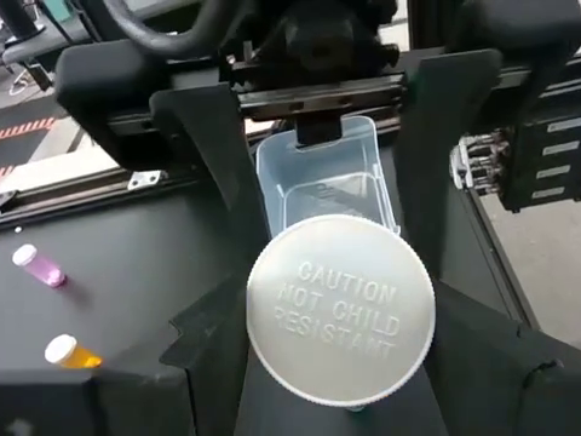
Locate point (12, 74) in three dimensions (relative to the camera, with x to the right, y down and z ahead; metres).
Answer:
(-2.242, -1.157, 3.184)

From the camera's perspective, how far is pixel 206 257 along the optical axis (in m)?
0.491

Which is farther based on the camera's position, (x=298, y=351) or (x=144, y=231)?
(x=144, y=231)

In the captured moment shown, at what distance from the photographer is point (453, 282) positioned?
1.225 ft

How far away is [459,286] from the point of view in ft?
1.209

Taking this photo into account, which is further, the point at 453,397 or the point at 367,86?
the point at 367,86

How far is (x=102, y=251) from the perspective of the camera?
55.0cm

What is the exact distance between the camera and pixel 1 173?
2283 millimetres

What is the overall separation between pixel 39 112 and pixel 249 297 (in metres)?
3.100

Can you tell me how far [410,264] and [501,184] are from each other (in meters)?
0.598

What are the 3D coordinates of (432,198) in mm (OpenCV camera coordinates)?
(54, -8, 149)

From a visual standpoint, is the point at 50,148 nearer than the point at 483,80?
No

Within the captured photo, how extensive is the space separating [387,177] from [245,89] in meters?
0.356

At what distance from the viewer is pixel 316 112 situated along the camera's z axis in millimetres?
170

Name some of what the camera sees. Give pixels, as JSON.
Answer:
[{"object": "clear bin", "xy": [324, 195]}]

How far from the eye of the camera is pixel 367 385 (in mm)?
87

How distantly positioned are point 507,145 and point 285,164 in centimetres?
31.9

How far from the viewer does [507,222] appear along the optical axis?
1.306 metres
